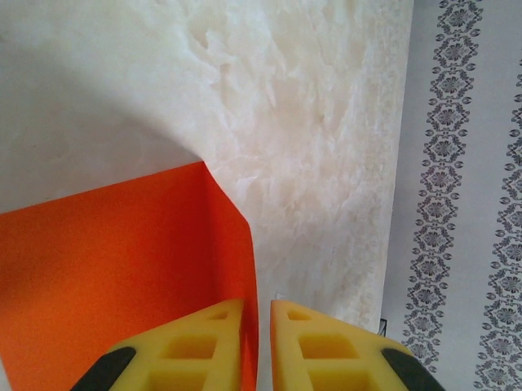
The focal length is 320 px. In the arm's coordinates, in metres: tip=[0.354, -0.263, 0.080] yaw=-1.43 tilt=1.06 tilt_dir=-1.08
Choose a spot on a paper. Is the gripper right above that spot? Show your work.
Paper: at (122, 261)
Where the gripper would land: (123, 272)
Offset right in the image ≈ 0.001 m
Offset up in the image ≈ 0.004 m
Image right, in the arm's axes = (cos(yaw), sin(yaw)) = (cos(-1.43), sin(-1.43)) = (0.140, -0.990)
Image up, in the arm's axes = (-sin(yaw), cos(yaw)) = (0.990, 0.140)
Move = offset right × image right + offset up × image up = 0.001 × (0.140, -0.990) + 0.004 × (0.990, 0.140) = (0.004, 0.000) m
Target = tip + move = (0.354, -0.263) + (0.004, 0.000) = (0.358, -0.263) m
Distance to move = √(0.004² + 0.000²) = 0.004 m
Lined up (within 0.02 m)? 0.004 < 0.02, so yes
